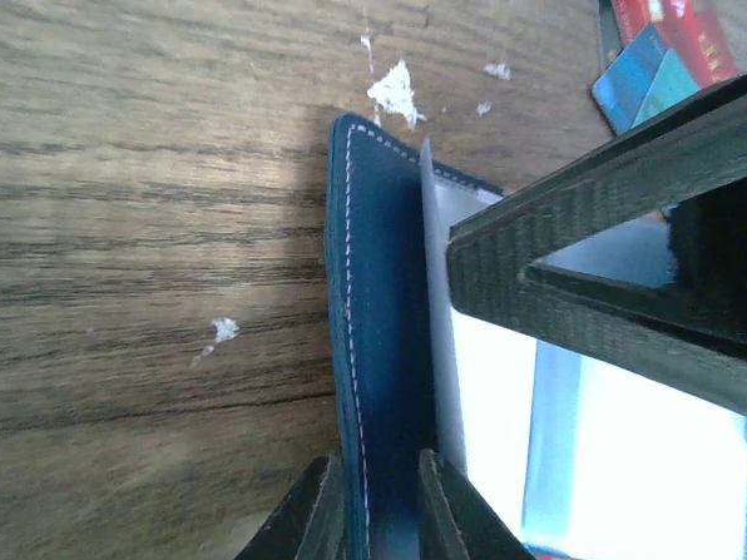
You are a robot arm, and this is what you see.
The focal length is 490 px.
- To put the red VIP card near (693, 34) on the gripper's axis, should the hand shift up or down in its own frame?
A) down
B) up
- B
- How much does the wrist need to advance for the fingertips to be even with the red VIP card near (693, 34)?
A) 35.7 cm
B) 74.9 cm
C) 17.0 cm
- C
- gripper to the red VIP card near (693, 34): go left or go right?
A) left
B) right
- B
